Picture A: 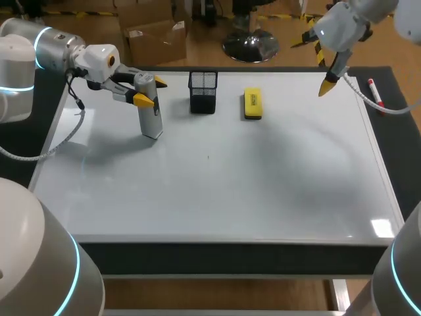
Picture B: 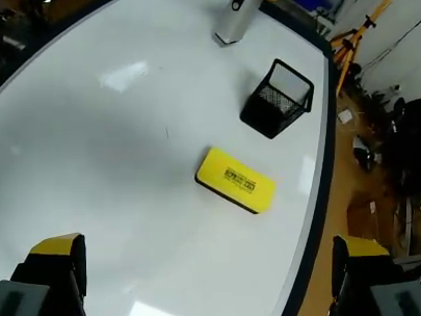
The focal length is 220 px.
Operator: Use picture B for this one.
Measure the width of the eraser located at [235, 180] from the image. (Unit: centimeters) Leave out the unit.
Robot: 5.2
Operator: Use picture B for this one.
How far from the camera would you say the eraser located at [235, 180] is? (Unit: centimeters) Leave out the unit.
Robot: 28.6
